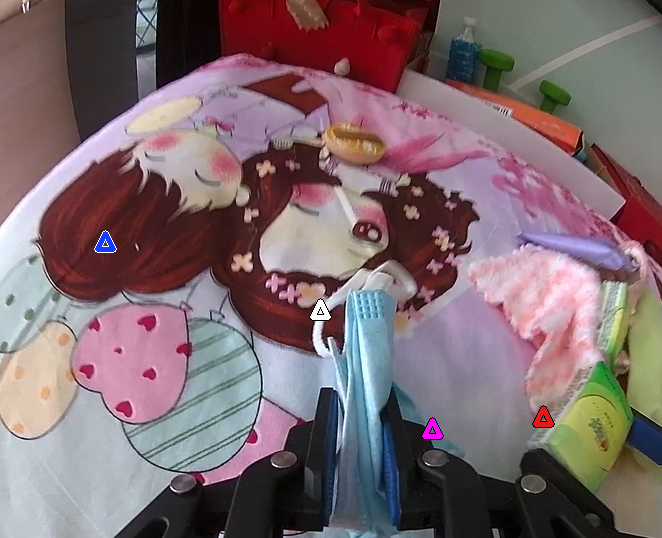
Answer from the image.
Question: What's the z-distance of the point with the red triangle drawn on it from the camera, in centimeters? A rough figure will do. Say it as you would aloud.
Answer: fourteen centimetres

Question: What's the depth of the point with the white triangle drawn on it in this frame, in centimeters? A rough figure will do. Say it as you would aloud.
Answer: fifteen centimetres

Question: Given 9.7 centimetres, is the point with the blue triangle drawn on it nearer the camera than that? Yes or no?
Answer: no

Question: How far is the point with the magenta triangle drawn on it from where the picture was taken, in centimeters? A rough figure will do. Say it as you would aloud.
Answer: thirteen centimetres

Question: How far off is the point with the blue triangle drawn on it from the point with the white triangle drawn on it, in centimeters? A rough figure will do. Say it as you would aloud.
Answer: thirteen centimetres

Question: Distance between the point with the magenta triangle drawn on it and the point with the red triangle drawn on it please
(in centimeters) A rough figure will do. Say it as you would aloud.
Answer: eight centimetres

